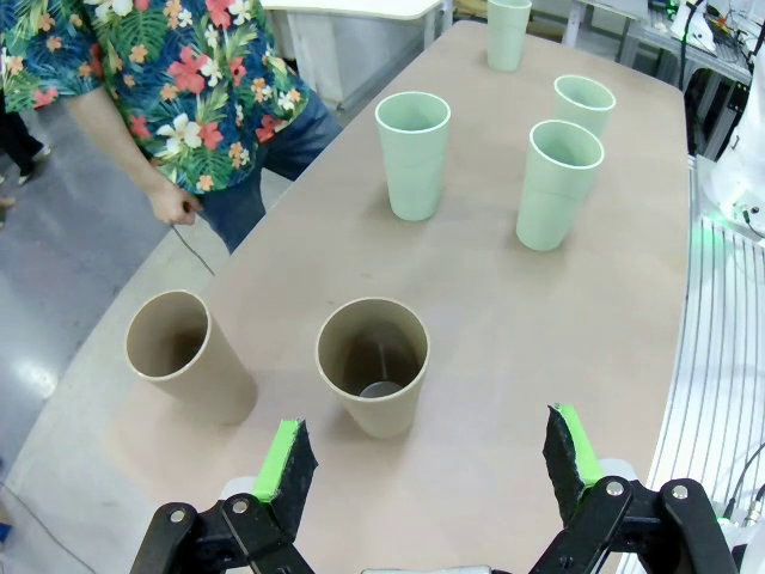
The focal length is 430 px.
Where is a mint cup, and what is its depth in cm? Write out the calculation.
Location: (412, 118)
Edge pixels: (384, 156), (445, 156)
Apparent size = 445 - 384 = 61 px
True size: about 7.3 cm
Depth = focal length * true size / apparent size = 430 * 7.3 / 61 = 51.5 cm
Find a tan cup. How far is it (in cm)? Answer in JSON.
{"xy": [179, 349], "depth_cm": 39.5}
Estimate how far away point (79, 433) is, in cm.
132.9
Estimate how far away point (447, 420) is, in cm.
44.4
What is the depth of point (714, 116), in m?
1.859
